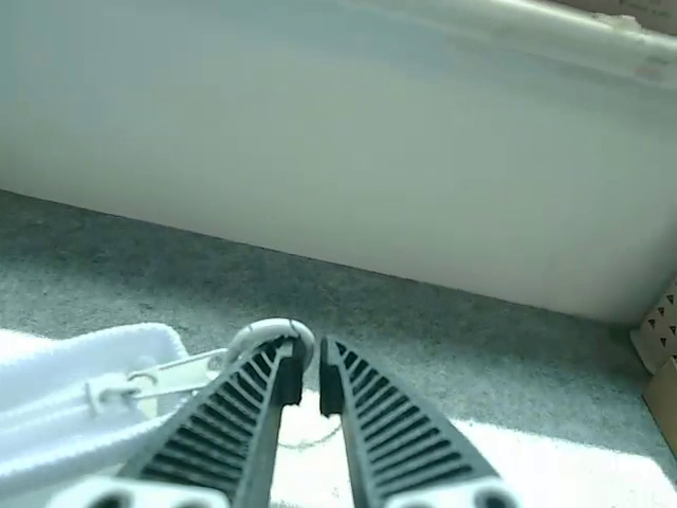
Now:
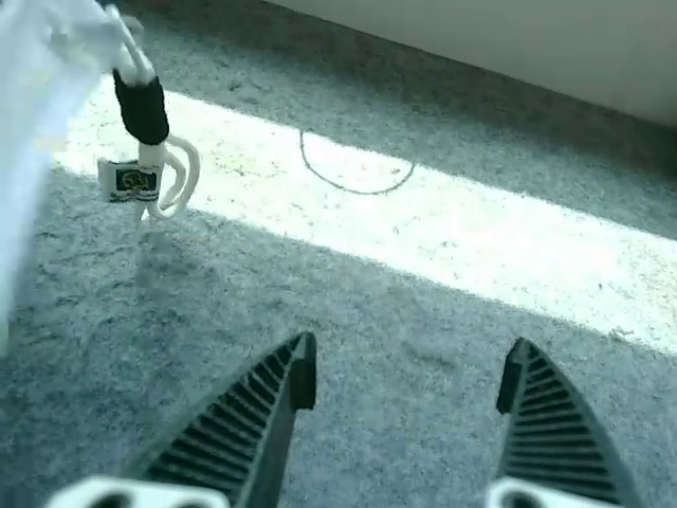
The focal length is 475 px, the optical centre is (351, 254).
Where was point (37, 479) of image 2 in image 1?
out of view
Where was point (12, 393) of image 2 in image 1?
out of view
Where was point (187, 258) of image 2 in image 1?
out of view
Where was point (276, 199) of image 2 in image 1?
hidden
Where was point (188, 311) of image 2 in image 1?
out of view
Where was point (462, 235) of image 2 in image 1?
hidden
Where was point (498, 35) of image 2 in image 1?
[424, 250]
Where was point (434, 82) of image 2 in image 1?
[367, 300]
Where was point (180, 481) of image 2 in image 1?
on the gripper
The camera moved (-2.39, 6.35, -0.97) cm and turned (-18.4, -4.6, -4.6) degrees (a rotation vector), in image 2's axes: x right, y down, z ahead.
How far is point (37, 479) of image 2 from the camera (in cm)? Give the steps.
Match in image 1: out of view, so can't triangulate
Estimated depth ~ 21.6 cm
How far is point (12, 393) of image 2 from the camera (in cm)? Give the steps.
Match in image 1: out of view, so can't triangulate
Estimated depth ~ 23.3 cm
